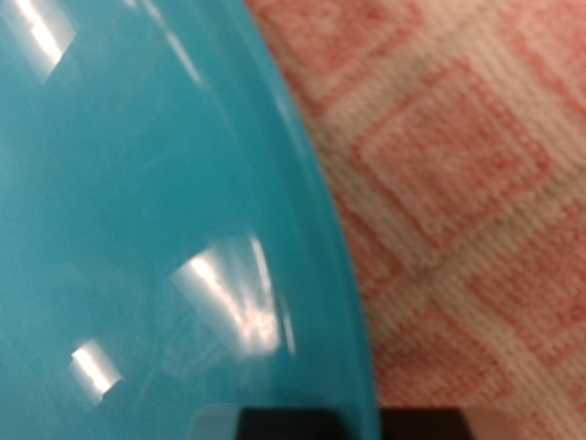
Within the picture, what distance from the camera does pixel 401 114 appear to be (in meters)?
0.070

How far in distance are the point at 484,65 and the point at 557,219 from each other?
0.020 metres

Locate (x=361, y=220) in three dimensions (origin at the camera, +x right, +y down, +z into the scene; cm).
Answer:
(0.8, 0.0, 7.5)

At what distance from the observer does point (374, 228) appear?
75 millimetres

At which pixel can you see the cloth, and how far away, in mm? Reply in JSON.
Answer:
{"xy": [477, 202], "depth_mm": 70}

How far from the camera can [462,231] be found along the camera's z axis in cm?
7.2

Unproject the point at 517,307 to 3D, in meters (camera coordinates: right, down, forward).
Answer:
(0.028, 0.011, 0.072)

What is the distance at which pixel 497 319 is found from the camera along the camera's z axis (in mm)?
74

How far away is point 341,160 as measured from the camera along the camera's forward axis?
74mm

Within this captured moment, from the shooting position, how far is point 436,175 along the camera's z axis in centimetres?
7.1

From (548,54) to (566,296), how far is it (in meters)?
0.030

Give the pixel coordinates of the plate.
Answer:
[147, 220]

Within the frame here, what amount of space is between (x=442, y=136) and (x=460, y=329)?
2.6cm

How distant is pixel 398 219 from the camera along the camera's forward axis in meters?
0.074

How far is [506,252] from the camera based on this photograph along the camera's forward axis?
7.1 cm
